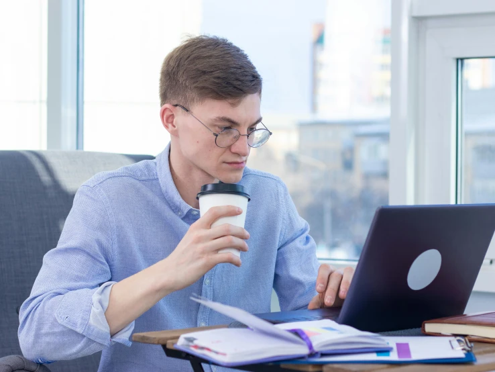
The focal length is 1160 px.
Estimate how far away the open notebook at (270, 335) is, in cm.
195.1
